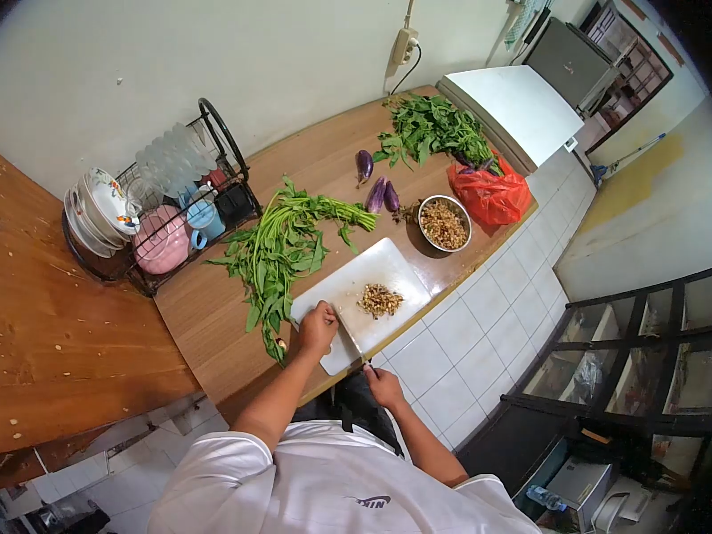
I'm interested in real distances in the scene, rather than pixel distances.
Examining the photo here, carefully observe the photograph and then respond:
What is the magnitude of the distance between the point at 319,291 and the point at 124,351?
52.4cm

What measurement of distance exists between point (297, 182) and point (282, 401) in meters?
0.63

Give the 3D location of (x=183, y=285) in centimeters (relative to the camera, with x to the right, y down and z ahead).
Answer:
(-50.1, 4.9, 68.5)

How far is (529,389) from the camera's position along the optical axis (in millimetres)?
1406

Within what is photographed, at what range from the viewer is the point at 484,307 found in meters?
1.64

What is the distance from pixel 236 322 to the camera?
0.69 m

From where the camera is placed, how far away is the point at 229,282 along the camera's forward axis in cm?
70.8

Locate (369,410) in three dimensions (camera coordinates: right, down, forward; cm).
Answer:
(4.5, 39.1, 67.8)

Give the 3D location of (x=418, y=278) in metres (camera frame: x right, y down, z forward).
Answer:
(0.186, 0.032, 0.795)

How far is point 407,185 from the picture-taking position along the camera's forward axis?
2.853 ft

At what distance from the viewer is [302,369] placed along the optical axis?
1.798 ft

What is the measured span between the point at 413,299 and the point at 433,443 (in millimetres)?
415

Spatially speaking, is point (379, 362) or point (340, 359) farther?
point (379, 362)

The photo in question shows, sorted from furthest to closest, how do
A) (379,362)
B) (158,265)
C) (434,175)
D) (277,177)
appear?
(379,362) > (434,175) > (277,177) > (158,265)

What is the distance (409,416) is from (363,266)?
42.7 cm

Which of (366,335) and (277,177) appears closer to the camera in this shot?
(366,335)

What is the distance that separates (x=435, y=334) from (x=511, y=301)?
0.64 m

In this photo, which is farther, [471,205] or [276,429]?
[471,205]

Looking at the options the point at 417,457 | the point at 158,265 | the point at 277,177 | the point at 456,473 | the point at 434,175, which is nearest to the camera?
the point at 456,473

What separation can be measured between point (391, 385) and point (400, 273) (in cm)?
32.6

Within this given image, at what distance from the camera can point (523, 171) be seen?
3.108 ft

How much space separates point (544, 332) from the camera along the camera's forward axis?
1.66 m

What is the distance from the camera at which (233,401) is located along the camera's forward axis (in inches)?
24.64
